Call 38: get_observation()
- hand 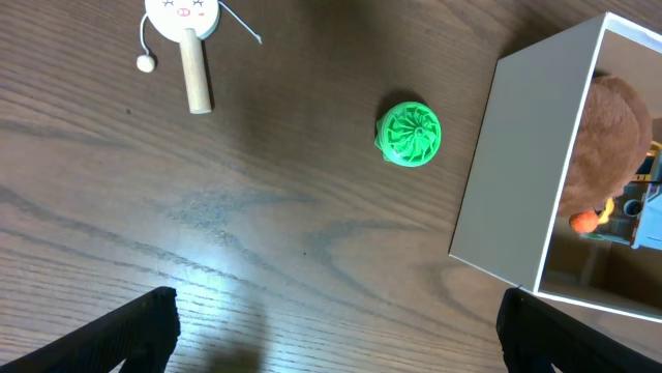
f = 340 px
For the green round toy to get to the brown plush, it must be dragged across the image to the right.
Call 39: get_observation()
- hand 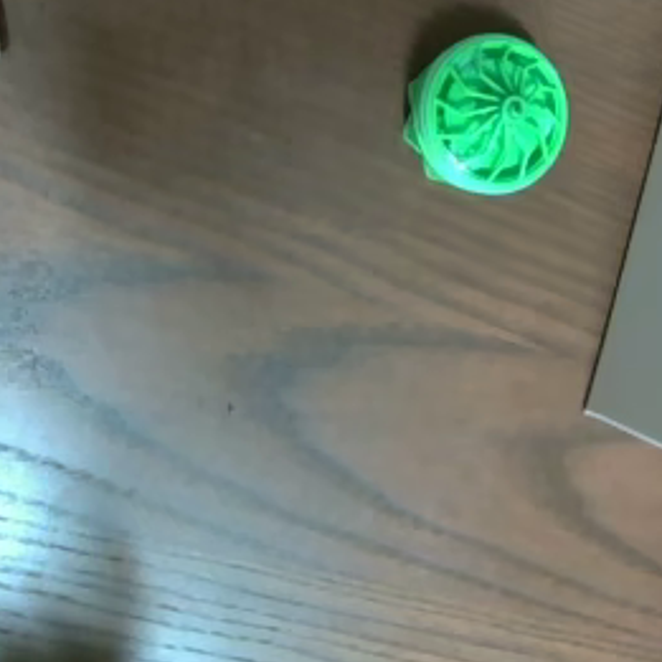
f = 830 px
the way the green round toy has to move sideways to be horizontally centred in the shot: left.
